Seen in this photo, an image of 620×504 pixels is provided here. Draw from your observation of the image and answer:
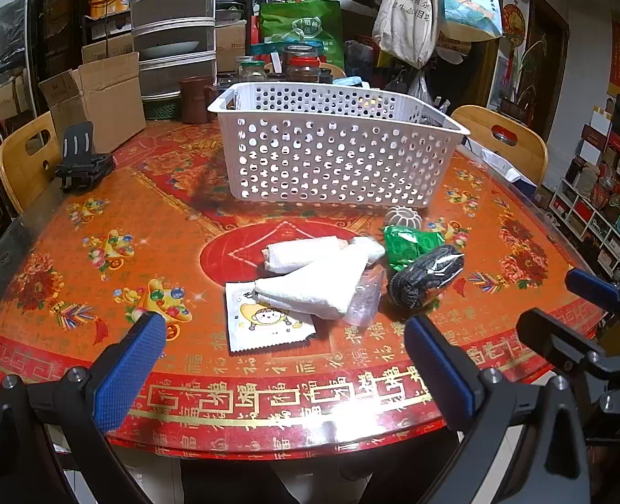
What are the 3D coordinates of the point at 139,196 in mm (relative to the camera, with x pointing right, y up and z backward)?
(-239, 75, -339)

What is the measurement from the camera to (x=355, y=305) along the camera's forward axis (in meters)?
0.243

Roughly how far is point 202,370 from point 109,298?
4.73 inches

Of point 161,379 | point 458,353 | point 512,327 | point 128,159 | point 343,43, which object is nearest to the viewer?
point 458,353

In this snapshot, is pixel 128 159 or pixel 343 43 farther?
pixel 343 43

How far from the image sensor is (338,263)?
0.227 meters

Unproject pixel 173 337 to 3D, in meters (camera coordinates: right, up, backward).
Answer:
(-0.107, -0.071, -0.200)

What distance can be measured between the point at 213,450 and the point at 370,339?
5.75 inches

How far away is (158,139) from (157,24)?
1.033 feet

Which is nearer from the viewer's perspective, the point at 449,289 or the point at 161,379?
the point at 161,379

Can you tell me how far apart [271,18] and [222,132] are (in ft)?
3.684

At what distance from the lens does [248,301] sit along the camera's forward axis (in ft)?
0.729

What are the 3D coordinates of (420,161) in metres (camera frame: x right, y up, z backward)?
(0.129, 0.102, -0.295)

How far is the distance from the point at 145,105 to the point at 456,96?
1.222 metres

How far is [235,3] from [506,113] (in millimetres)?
2085

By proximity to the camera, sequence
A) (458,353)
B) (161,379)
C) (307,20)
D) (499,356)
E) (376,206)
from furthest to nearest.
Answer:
(307,20) → (376,206) → (499,356) → (161,379) → (458,353)

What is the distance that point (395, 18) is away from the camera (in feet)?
2.340

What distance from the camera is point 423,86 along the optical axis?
0.889 meters

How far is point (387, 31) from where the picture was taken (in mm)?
760

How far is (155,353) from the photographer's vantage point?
9.4cm

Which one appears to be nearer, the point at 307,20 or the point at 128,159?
the point at 128,159

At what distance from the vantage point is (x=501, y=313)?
24.2cm

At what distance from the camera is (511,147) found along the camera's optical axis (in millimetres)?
677
